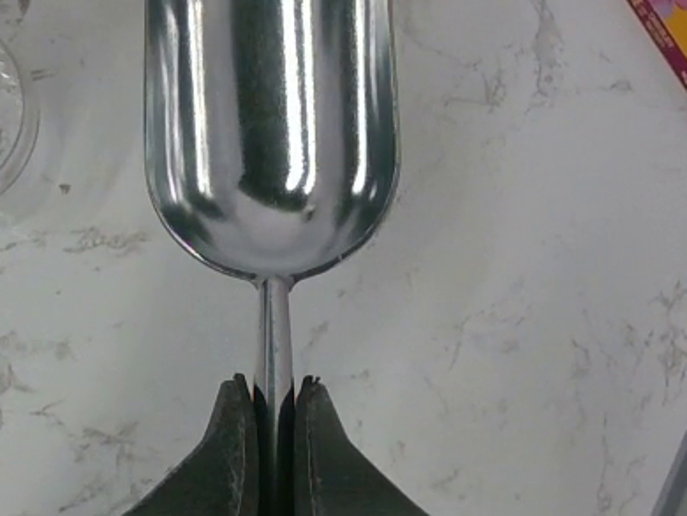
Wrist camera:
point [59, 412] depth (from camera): 309 mm
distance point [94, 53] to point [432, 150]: 176 mm
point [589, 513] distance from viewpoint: 358 mm
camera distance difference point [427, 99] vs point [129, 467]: 57 mm
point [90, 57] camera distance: 334 mm
